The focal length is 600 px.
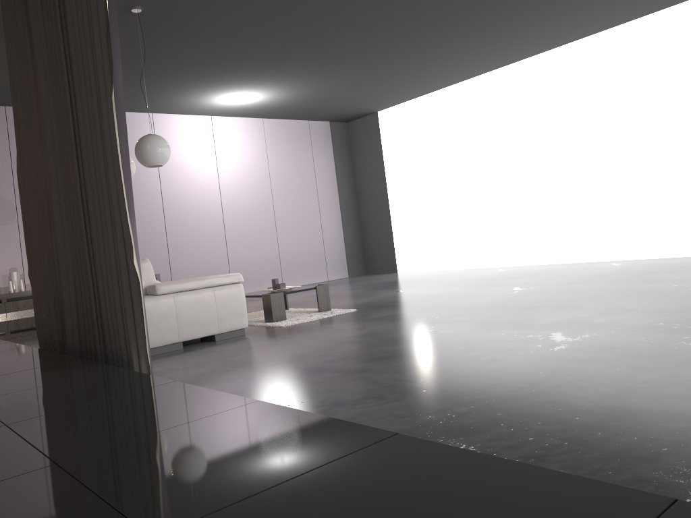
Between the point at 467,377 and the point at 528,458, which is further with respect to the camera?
the point at 467,377

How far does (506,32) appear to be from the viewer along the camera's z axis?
734 centimetres

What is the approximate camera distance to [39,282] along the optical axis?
3.82 metres

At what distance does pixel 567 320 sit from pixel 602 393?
5.67ft

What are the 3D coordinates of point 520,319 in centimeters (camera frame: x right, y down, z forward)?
(122, 63, 417)

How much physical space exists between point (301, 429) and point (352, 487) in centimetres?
35

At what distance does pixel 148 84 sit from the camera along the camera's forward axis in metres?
7.69

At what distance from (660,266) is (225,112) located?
6.67 m

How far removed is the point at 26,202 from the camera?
3.92 m

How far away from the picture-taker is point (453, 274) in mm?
8885

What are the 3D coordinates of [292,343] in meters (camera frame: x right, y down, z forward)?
(-0.38, 0.83, 4.33)

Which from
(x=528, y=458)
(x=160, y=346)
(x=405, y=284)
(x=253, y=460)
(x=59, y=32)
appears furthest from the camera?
(x=405, y=284)

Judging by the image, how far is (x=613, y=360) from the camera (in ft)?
8.94

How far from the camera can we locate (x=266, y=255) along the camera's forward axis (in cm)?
1023

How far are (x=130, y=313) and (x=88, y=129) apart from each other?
91 centimetres

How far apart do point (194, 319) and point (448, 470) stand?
4059mm

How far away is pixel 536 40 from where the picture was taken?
25.8 feet

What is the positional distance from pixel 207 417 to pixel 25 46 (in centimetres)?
309

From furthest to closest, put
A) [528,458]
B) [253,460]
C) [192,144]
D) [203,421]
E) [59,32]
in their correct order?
[192,144] > [59,32] > [528,458] > [203,421] > [253,460]

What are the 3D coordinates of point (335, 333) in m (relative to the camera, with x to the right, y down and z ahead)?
(-0.08, 0.79, 4.56)

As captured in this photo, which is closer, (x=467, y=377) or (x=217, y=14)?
(x=467, y=377)

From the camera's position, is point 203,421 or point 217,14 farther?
point 217,14

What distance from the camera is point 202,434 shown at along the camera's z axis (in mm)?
1326
